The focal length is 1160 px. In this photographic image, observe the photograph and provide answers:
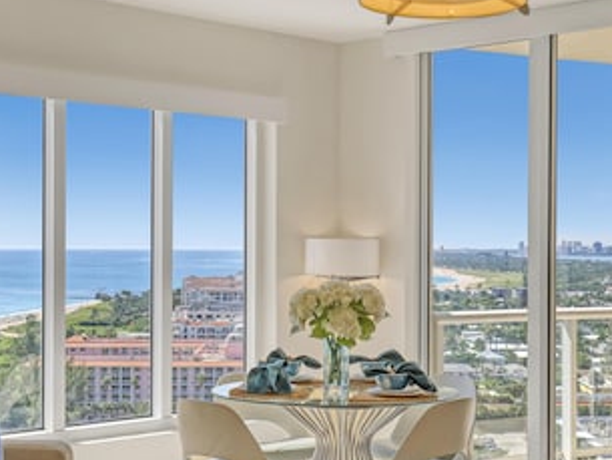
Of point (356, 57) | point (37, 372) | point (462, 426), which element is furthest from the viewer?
point (356, 57)

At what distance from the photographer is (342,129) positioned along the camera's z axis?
731cm

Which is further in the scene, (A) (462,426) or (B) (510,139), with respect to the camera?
(B) (510,139)

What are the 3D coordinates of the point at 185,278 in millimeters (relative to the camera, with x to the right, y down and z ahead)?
(-695, 279, 6675)

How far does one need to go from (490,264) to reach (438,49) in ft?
4.15

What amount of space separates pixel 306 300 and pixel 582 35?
2598 millimetres

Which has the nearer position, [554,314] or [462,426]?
[462,426]

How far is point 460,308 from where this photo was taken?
22.3 feet

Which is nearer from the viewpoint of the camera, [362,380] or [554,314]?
[362,380]

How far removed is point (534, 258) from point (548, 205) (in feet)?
0.97

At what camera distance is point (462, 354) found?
6.78 meters

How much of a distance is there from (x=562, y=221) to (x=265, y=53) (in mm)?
1998

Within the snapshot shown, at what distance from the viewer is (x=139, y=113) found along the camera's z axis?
6.44 meters

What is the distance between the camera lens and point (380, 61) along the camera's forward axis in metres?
7.12

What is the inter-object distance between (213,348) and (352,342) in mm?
2341

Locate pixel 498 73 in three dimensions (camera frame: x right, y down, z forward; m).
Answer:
(1.09, -0.89, 6.65)

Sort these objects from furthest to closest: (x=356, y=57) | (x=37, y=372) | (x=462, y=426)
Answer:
(x=356, y=57) > (x=37, y=372) > (x=462, y=426)

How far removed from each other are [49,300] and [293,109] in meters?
1.97

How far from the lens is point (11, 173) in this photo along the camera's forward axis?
5894 millimetres

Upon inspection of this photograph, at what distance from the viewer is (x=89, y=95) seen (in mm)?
5996

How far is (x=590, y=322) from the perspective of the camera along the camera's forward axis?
6.28m

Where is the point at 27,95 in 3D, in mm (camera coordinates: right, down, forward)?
(-1369, -658, 5722)

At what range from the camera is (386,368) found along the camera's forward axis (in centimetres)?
497
